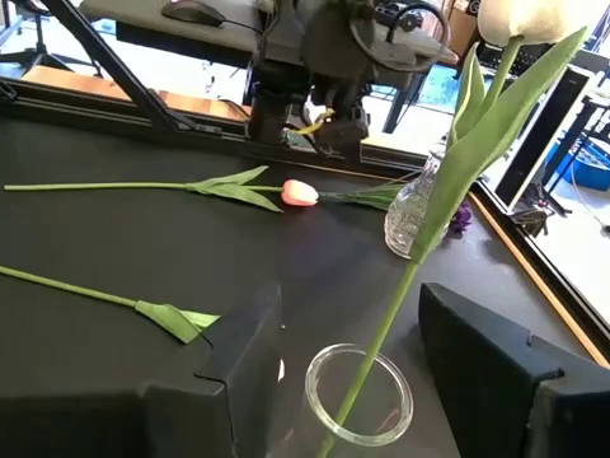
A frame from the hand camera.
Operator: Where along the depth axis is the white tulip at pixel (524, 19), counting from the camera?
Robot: about 0.142 m
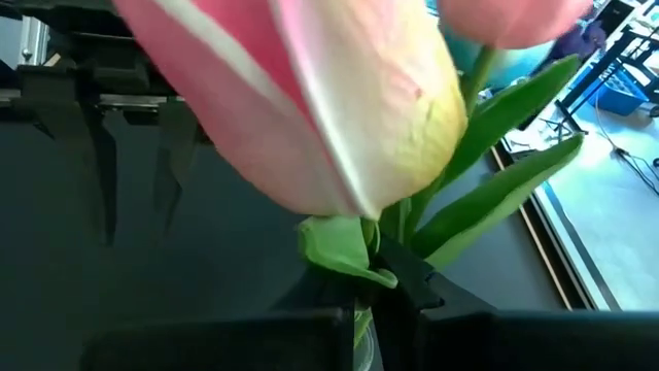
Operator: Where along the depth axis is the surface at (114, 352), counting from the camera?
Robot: about 0.036 m
